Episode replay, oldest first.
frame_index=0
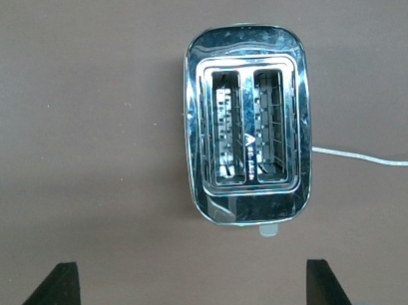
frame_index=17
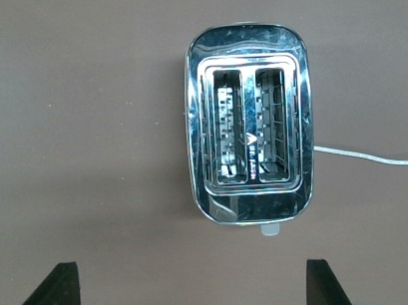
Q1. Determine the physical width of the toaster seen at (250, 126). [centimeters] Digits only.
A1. 15.3

